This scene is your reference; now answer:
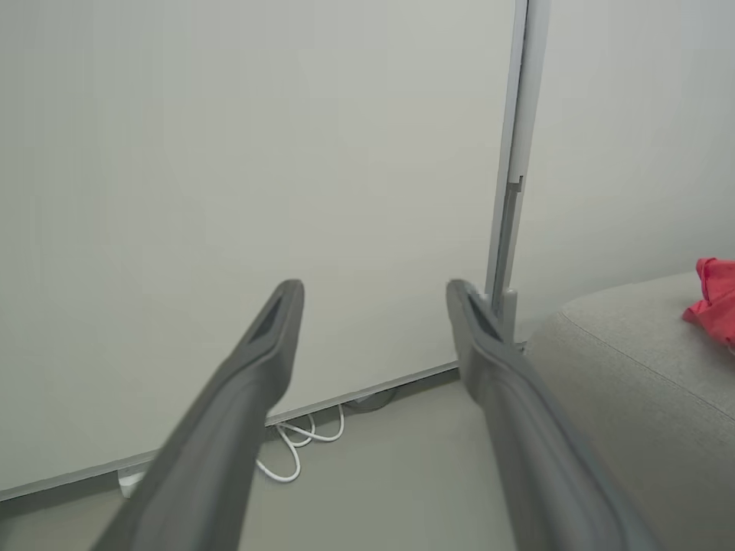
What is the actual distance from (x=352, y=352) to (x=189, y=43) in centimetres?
58.3

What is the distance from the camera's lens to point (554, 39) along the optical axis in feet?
2.217

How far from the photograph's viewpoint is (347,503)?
0.667 meters

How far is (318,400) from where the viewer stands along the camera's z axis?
0.786 m

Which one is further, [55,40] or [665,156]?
[665,156]

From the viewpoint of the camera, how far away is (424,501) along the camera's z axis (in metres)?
0.661

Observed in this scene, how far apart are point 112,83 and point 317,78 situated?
27.1 centimetres

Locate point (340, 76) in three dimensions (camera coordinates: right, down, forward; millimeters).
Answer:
(-42, -311, 572)

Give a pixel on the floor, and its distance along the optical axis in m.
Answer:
(387, 490), 0.687 m

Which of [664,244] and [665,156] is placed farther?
[664,244]

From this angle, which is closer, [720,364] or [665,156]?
[720,364]

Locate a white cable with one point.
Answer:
(295, 443)

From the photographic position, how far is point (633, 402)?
0.439 meters

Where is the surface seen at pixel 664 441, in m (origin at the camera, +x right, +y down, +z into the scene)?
(0.336, 0.189, 0.400)

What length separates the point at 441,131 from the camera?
66.7 centimetres

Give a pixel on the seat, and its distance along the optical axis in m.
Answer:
(664, 397), 0.411 m

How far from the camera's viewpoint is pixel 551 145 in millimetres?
767

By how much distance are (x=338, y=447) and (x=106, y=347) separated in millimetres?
460

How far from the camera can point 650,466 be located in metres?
0.415

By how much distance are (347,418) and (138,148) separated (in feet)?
2.153

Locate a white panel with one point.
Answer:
(204, 191)
